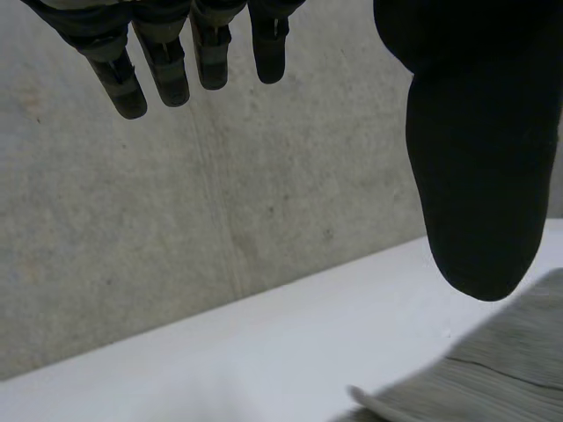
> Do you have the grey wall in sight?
yes
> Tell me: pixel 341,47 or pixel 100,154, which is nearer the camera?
In the comparison between pixel 341,47 and pixel 100,154, the closer to the camera is pixel 100,154.
